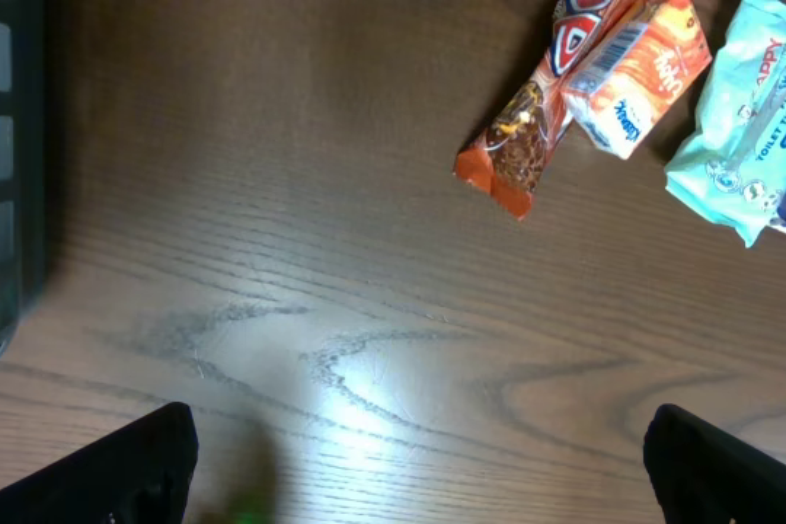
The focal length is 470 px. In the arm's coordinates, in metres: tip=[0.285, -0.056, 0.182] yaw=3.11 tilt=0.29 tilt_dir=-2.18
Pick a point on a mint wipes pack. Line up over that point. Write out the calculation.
Mint wipes pack: pixel (782, 64)
Going straight down, the gripper lands at: (365, 249)
Error right in the image ≈ 0.219 m
Error up in the image ≈ 0.104 m
Image right, in the arm's axes = (cos(yaw), sin(yaw)) = (cos(3.11), sin(3.11)) = (-1.000, 0.032)
Image up, in the arm's axes = (-sin(yaw), cos(yaw)) = (-0.032, -1.000)
Move = error right * image right + error up * image up = 0.219 * (-1.000, 0.032) + 0.104 * (-0.032, -1.000) = (-0.222, -0.097) m
Target = tip + move = (0.285, -0.056) + (-0.222, -0.097) = (0.063, -0.153) m
Length of the move = sqrt((-0.222)^2 + (-0.097)^2) = 0.242 m
Lined up already (within 0.02 m)? 0.242 >= 0.02, so no
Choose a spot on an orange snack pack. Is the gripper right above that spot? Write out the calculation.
Orange snack pack: pixel (639, 70)
Going straight down, the gripper lands at: (365, 249)
Error right in the image ≈ 0.136 m
Error up in the image ≈ 0.097 m
Image right, in the arm's axes = (cos(yaw), sin(yaw)) = (cos(3.11), sin(3.11)) = (-1.000, 0.032)
Image up, in the arm's axes = (-sin(yaw), cos(yaw)) = (-0.032, -1.000)
Move = error right * image right + error up * image up = 0.136 * (-1.000, 0.032) + 0.097 * (-0.032, -1.000) = (-0.139, -0.093) m
Target = tip + move = (0.285, -0.056) + (-0.139, -0.093) = (0.146, -0.149) m
Length of the move = sqrt((-0.139)^2 + (-0.093)^2) = 0.167 m
Lined up (within 0.02 m)? 0.167 >= 0.02, so no
